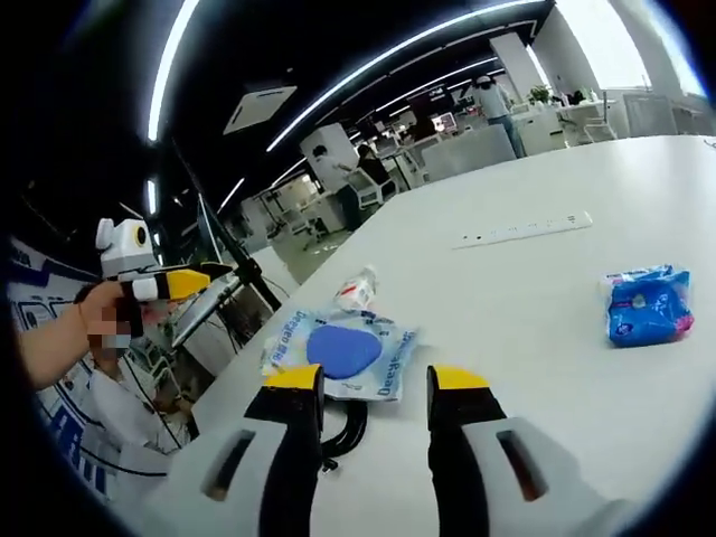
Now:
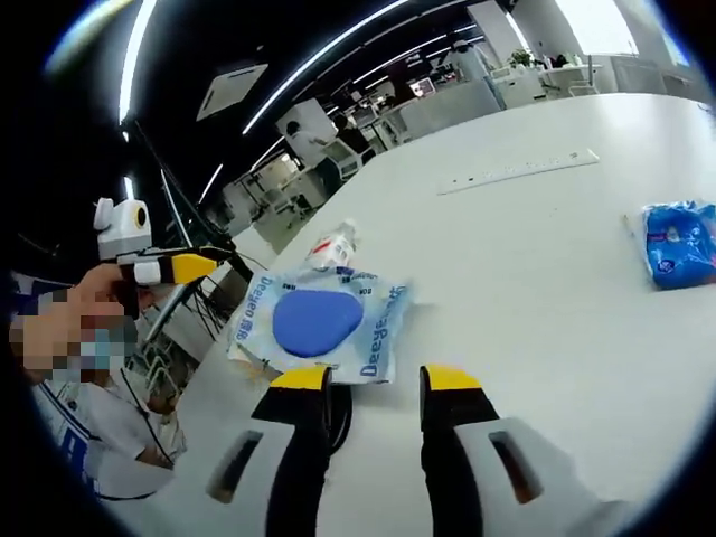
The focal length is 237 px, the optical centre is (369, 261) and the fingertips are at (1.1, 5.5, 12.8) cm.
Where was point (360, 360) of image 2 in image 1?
[378, 384]
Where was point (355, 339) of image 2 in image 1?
[374, 369]
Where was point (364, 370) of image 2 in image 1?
[380, 391]
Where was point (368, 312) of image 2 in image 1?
[385, 349]
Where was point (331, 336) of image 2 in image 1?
[355, 364]
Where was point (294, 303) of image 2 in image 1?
[325, 336]
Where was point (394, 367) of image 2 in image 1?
[402, 389]
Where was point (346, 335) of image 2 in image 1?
[367, 364]
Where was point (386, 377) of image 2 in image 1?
[396, 396]
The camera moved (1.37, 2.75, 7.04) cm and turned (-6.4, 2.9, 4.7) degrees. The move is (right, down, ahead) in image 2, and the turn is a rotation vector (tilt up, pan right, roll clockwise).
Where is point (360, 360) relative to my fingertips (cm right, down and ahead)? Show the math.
In image 1: (378, 384)
Lens distortion: too large to triangulate
Estimated depth ≈ 16.9 cm
Right of the camera ≈ -0.7 cm
Down from the camera ≈ 7.6 cm
From the fingertips = (right, down, depth) - fingertips = (-0.7, 7.6, 16.9) - (1.1, 5.5, 12.8) = (-1.8, 2.1, 4.1) cm
Between the fingers? no
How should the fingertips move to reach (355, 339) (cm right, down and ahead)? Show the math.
In image 1: (374, 369)
Lens distortion: too large to triangulate
Estimated depth ≈ 19.4 cm
Right of the camera ≈ -1.3 cm
Down from the camera ≈ 6.7 cm
From the fingertips = (right, down, depth) - fingertips = (-1.3, 6.7, 19.4) - (1.1, 5.5, 12.8) = (-2.4, 1.2, 6.6) cm
Between the fingers? no
